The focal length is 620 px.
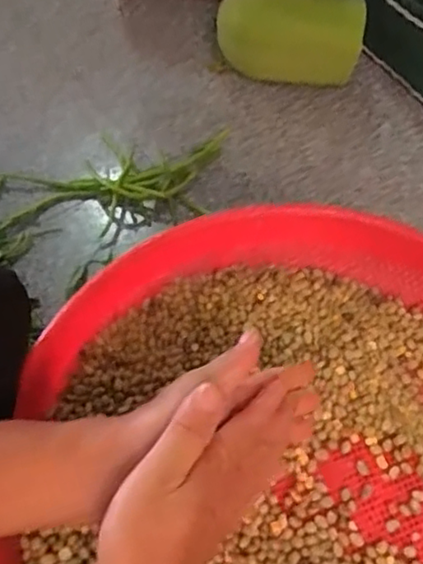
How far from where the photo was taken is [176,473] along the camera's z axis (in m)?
0.35

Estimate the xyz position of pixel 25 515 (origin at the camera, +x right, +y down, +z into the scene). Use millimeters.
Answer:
(-105, 131, 376)

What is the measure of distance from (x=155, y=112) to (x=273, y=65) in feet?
0.71

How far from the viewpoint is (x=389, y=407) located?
538 millimetres

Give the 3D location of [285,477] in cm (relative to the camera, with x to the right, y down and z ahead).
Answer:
(6.0, 15.6, 50.8)

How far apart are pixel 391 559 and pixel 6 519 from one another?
0.28m

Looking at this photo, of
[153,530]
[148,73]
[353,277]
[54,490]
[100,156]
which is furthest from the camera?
[148,73]

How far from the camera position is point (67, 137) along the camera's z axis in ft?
3.29

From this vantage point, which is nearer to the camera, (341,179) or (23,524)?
(23,524)

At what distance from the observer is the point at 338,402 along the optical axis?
0.54 meters

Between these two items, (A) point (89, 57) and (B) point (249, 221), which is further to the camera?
(A) point (89, 57)

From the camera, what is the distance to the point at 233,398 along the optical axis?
424 millimetres

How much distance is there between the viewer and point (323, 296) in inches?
23.14

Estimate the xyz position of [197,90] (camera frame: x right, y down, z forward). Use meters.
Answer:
(-0.024, -0.332, 1.065)

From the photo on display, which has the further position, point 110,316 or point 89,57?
point 89,57

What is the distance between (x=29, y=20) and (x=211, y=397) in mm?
977

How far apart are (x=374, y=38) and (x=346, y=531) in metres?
0.88

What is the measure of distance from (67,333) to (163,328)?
8.5 centimetres

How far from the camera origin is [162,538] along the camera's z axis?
1.105 ft

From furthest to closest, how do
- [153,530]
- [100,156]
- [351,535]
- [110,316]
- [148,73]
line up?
1. [148,73]
2. [100,156]
3. [110,316]
4. [351,535]
5. [153,530]

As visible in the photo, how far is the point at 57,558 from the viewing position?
46.8 centimetres

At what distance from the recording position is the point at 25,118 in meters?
0.97

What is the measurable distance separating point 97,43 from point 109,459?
3.089 ft
